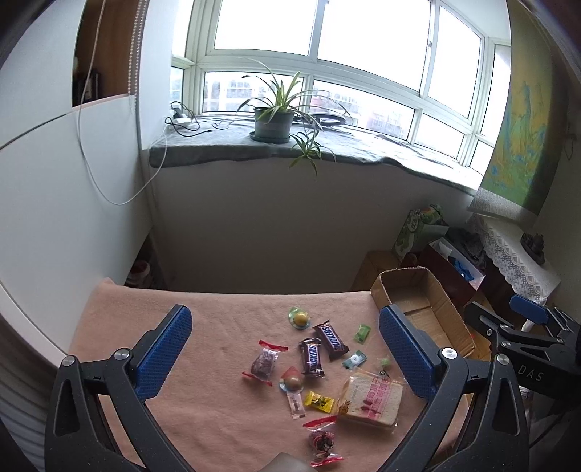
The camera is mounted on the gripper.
the spot at pixel 270,395 depth:
30.3 cm
viewer distance to the spot at pixel 190,393:
27.9 cm
Euclidean distance the spot at pixel 322,384 to the spot at pixel 296,286:
82.0 cm
depth at the spot at pixel 374,251:
105.7 cm
3D dist the spot at pixel 138,369 to the spot at pixel 270,395:
31.8 cm
Euclidean the spot at pixel 190,208–the spot at pixel 190,393:
66.0 cm
the spot at pixel 190,208 depth value:
78.4 cm
